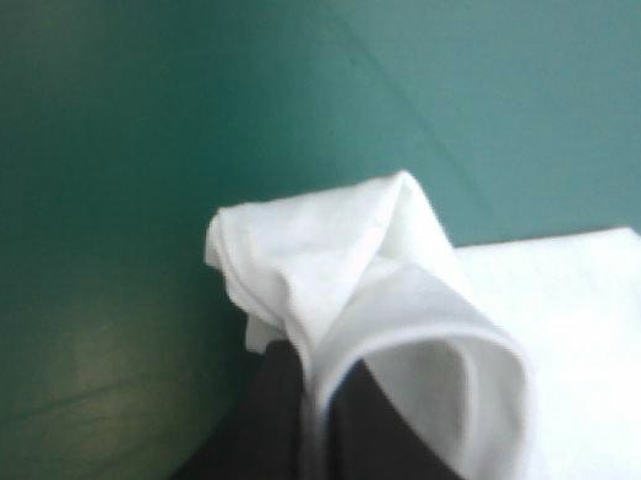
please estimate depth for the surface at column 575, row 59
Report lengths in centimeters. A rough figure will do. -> Somewhere near 15 centimeters.
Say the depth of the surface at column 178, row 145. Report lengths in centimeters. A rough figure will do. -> Roughly 16 centimeters from the viewpoint.
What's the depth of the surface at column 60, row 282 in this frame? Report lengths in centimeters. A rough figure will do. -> 16 centimeters or so.
